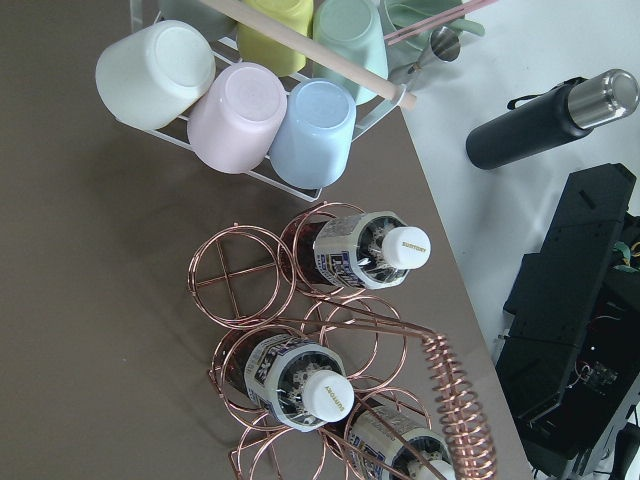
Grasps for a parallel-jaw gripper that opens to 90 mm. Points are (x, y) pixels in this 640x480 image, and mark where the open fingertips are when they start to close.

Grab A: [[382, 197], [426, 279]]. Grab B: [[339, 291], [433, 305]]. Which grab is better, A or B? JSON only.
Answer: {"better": "A", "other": "misses"}

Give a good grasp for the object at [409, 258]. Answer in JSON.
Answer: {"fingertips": [[401, 285], [404, 212]]}

